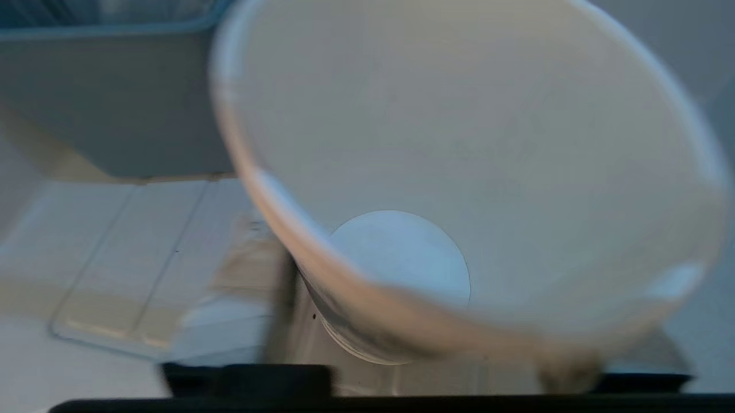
Depth estimate for point <102, 226>, please. -> Approx. 228 millimetres
What's the depth to point <39, 389>? -> Approx. 207 millimetres
Please report the distance between the lens and point <110, 280>. -> Approx. 228 millimetres
